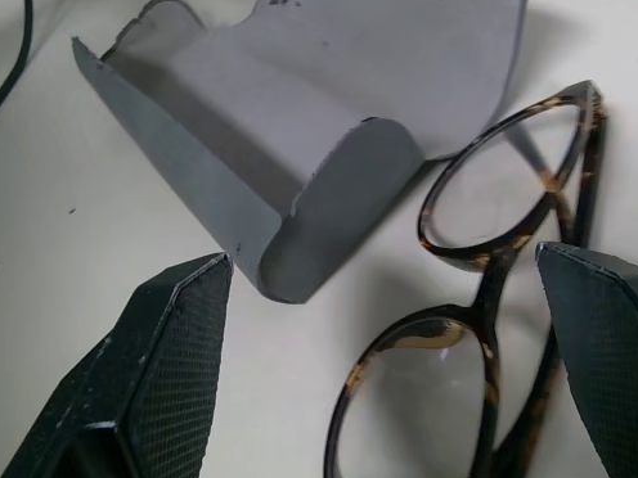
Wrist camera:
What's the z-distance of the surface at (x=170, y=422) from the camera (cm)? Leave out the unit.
6.8
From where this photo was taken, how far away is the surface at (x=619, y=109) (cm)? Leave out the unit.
13.4
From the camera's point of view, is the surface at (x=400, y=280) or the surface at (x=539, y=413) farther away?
surface at (x=400, y=280)
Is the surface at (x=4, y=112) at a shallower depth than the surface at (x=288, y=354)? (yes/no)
no
